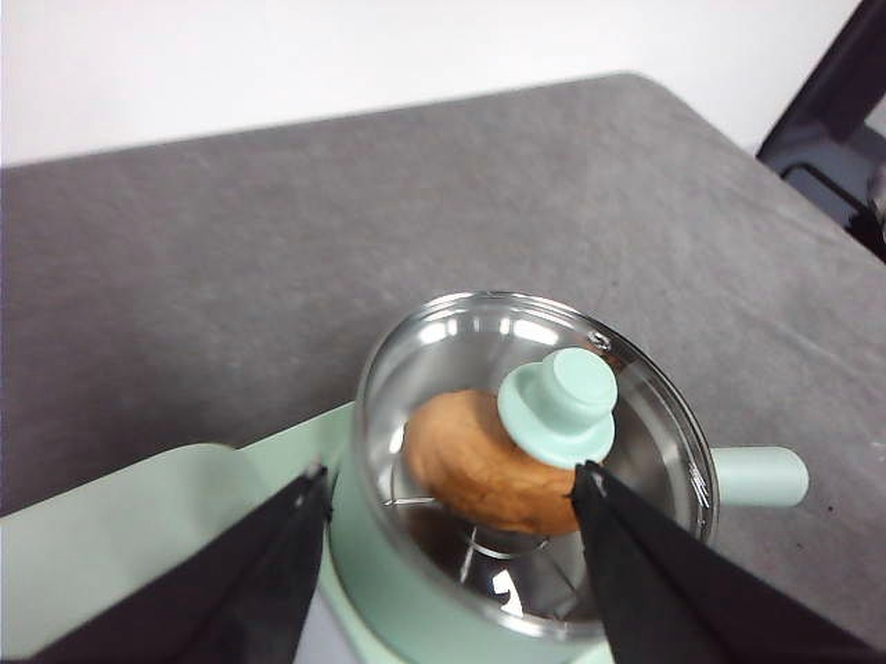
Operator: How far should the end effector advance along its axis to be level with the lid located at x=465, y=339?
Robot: 7.0 inches ahead.
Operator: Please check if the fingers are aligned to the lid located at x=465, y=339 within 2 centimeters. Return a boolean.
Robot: false
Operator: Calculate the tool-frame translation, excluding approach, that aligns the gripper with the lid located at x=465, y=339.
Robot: The gripper should go 0.2 inches to the right and 1.5 inches down.
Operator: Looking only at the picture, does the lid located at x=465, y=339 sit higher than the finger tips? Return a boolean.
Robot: True.
